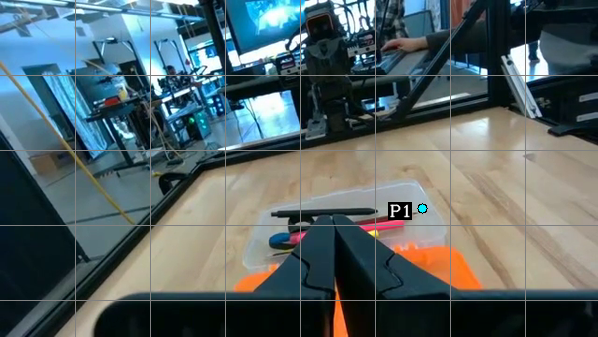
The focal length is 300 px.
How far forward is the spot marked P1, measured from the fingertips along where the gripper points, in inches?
10.2
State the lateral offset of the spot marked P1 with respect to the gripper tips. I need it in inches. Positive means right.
5.8
